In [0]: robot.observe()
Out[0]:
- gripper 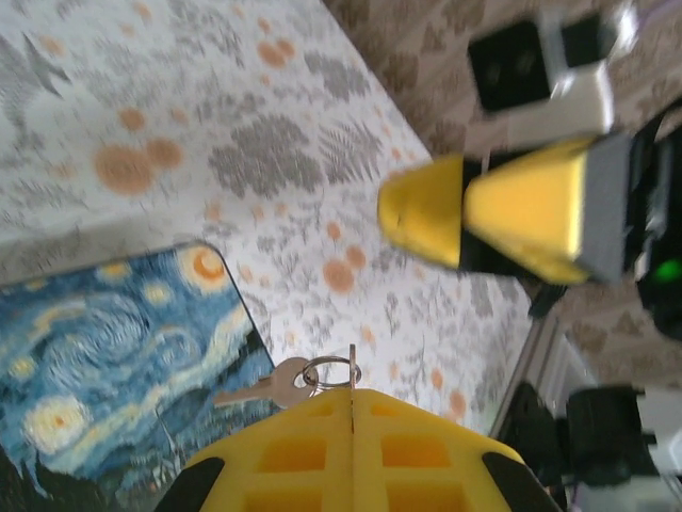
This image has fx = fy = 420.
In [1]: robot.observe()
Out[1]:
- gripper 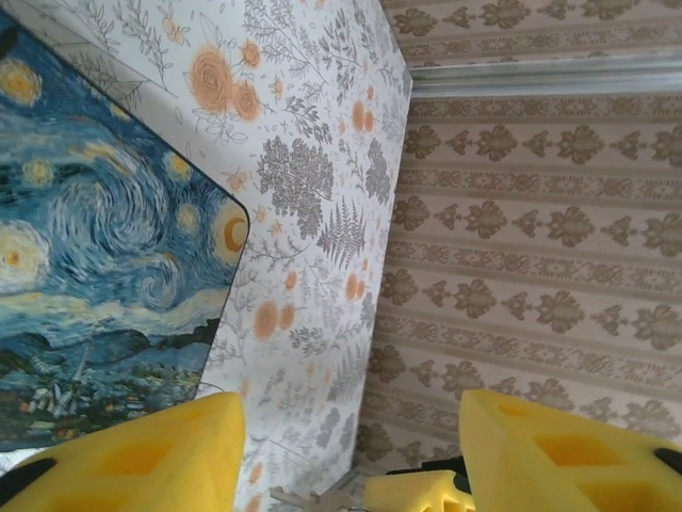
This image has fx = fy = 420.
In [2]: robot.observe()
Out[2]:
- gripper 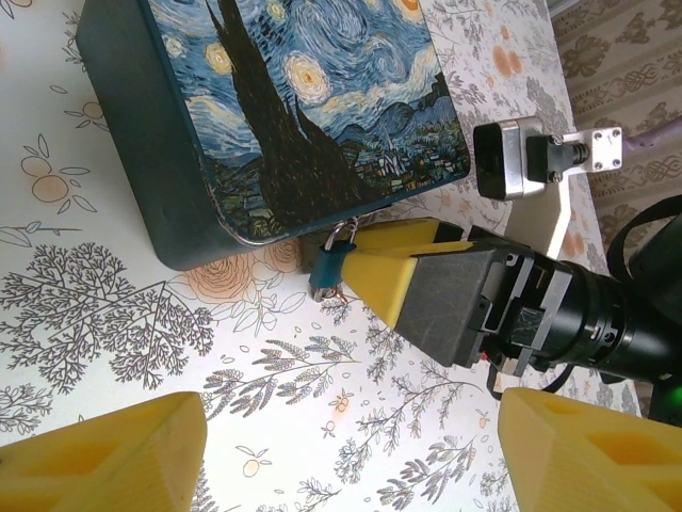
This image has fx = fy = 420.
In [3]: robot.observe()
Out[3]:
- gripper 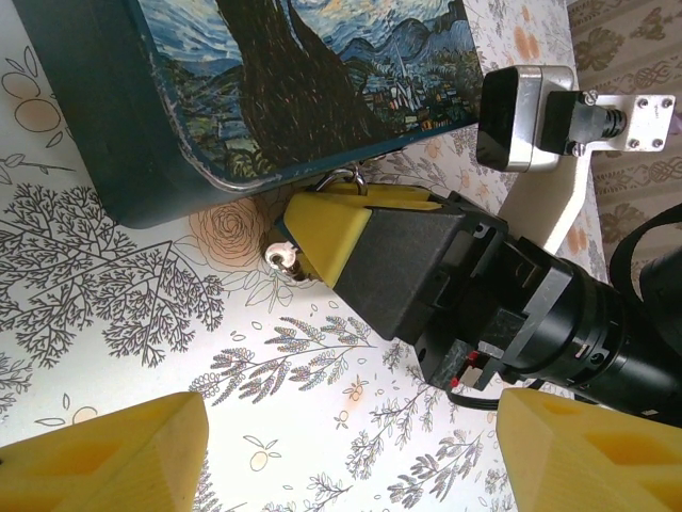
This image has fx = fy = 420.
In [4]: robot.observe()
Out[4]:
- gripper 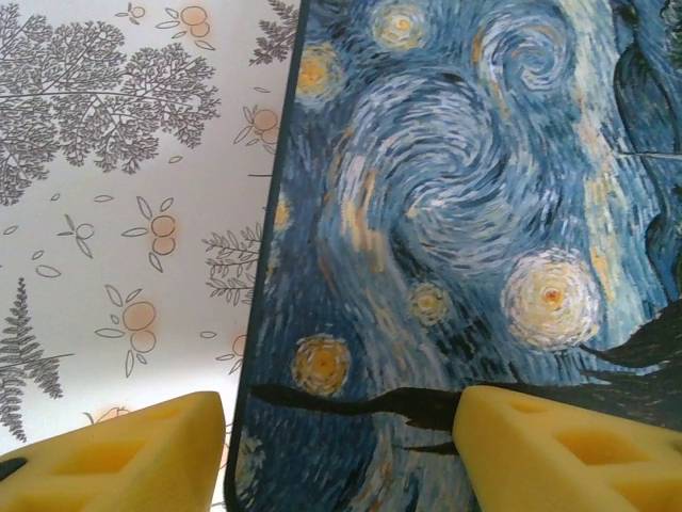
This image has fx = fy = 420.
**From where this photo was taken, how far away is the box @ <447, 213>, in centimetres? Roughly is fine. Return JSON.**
{"result_cm": 10}

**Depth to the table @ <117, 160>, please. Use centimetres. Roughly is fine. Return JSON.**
{"result_cm": 17}

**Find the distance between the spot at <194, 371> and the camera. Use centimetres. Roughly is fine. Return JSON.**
{"result_cm": 16}

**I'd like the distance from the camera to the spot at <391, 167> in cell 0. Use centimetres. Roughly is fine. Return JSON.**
{"result_cm": 60}

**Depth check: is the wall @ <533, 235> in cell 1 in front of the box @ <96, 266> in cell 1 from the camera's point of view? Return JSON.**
{"result": false}

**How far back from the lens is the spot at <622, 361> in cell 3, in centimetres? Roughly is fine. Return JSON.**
{"result_cm": 18}

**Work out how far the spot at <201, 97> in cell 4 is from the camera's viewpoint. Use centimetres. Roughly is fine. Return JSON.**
{"result_cm": 18}

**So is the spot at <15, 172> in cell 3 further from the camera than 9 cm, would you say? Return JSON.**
{"result": true}

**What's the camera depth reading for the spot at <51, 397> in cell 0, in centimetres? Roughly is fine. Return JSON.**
{"result_cm": 18}

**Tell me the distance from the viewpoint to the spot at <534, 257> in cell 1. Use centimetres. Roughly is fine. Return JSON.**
{"result_cm": 69}

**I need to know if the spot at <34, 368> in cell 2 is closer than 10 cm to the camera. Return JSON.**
{"result": false}

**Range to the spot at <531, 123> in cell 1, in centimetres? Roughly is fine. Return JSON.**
{"result_cm": 73}

